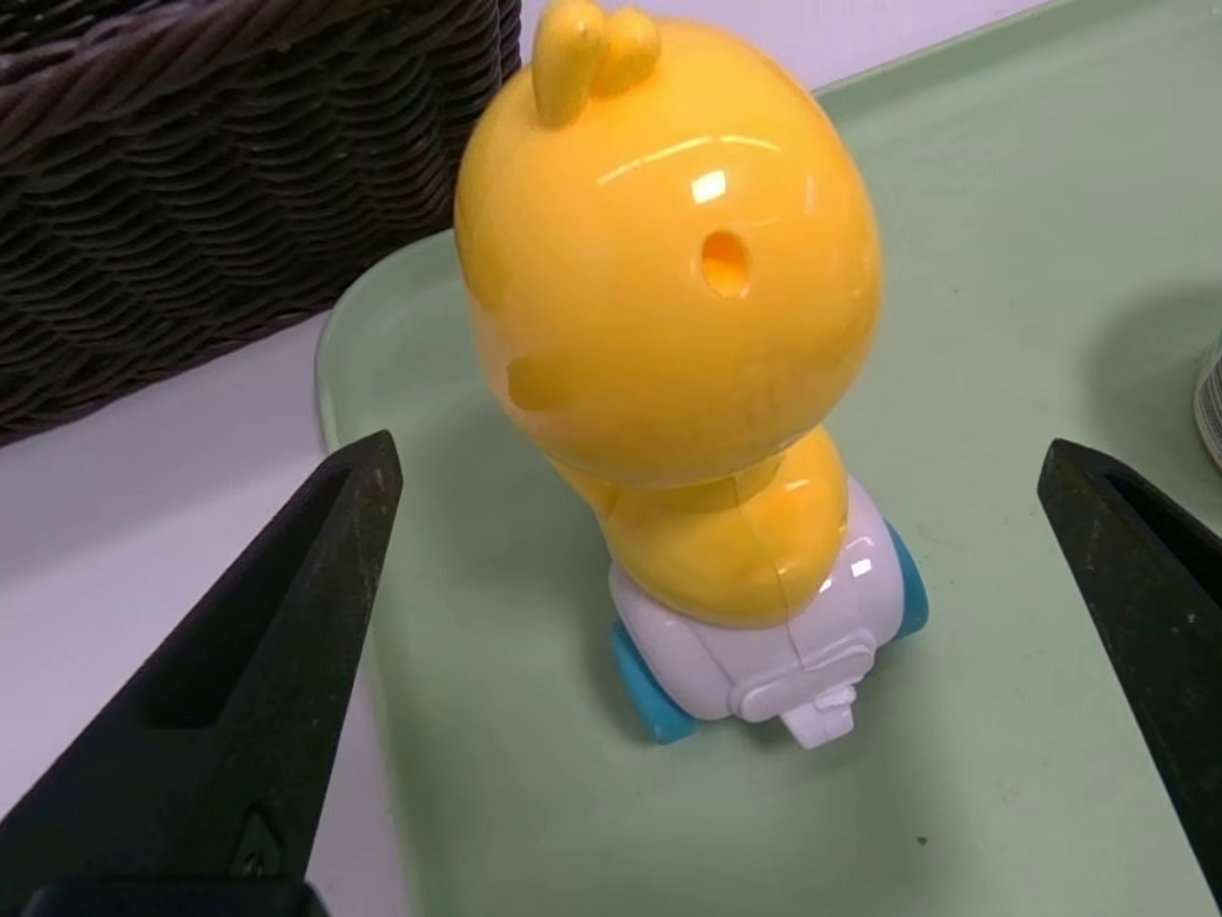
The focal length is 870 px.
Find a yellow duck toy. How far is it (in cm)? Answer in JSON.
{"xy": [669, 250], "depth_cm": 8.4}
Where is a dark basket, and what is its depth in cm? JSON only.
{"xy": [113, 176], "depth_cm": 17.6}
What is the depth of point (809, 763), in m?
0.165
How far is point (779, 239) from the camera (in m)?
0.085
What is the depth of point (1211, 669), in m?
0.085
